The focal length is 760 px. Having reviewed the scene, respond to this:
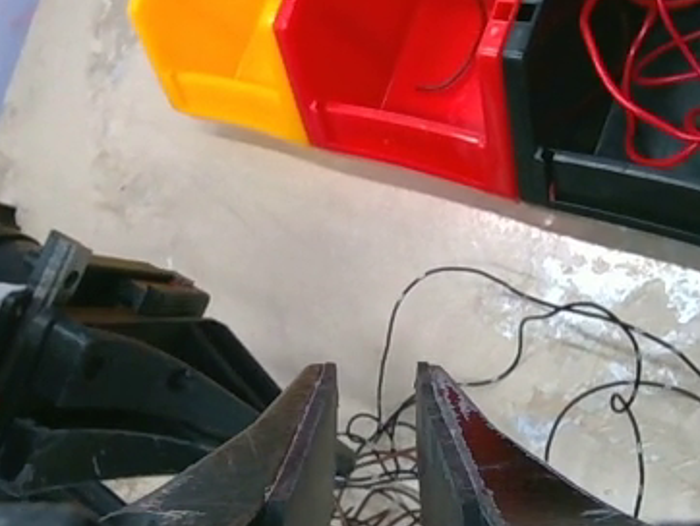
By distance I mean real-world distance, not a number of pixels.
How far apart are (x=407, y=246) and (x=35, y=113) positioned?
0.394 metres

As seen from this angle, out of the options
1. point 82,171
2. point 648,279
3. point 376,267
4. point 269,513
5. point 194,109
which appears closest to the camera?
point 269,513

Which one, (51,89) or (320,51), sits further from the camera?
(51,89)

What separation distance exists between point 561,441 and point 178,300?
0.160 metres

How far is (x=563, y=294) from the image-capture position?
1.033 feet

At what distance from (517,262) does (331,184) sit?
0.395ft

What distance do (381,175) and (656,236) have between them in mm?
144

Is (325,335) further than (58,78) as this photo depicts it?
No

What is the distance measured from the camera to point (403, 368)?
35.6 cm

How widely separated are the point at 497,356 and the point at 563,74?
121 mm

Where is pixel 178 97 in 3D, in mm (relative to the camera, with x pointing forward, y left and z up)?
(447, 99, 95)

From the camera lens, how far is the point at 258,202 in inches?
17.34

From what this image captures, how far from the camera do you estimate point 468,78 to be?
0.365 metres

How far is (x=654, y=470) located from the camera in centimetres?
27.7

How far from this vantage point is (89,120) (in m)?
0.570

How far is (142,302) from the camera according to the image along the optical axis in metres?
0.258

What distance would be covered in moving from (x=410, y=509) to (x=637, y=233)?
0.155 metres

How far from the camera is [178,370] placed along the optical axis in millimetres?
239

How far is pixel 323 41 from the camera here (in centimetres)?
35.6

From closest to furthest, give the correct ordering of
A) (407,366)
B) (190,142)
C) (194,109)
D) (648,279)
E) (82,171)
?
(648,279) → (407,366) → (194,109) → (190,142) → (82,171)

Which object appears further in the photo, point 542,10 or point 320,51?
point 320,51

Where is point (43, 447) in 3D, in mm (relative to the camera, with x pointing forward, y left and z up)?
(211, 85, -51)

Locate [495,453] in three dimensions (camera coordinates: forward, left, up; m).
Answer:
(0.095, -0.018, -0.024)
